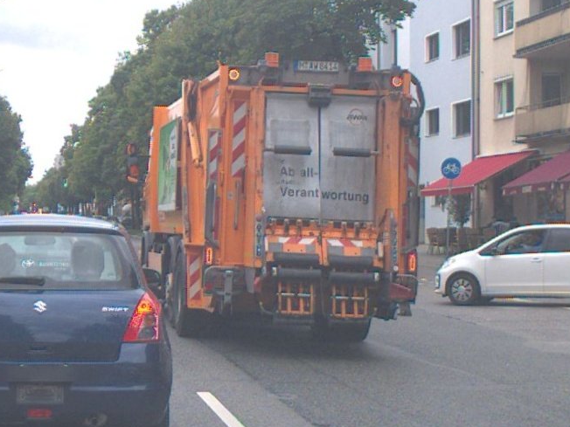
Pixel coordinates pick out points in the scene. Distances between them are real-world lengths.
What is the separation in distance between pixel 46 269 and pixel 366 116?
297 inches

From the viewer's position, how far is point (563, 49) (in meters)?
46.0

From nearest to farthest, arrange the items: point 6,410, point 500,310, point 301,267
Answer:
1. point 6,410
2. point 301,267
3. point 500,310

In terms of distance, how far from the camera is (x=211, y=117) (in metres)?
17.5

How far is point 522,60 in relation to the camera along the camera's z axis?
49052mm

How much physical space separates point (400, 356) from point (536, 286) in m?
10.4

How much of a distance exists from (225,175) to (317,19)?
846 inches

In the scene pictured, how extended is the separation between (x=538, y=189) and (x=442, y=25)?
17243 mm

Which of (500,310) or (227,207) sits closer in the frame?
(227,207)

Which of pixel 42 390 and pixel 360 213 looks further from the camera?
pixel 360 213

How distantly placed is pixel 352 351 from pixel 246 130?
287 cm

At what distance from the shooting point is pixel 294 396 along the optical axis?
40.9ft

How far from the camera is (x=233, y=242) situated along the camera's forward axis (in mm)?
15828

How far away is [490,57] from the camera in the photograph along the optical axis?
52.1 m

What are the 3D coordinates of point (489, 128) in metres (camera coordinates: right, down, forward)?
(7.21, -2.90, 52.09)

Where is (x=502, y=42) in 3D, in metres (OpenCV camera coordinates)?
(7.50, -5.72, 50.95)

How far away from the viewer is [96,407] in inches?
333

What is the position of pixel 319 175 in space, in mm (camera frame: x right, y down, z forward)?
(368, -402, 15740)

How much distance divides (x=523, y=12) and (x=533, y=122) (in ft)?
13.8

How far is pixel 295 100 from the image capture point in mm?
15870

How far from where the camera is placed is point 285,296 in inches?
637

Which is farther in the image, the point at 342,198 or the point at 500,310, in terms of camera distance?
the point at 500,310

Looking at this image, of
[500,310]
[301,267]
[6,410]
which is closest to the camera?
[6,410]
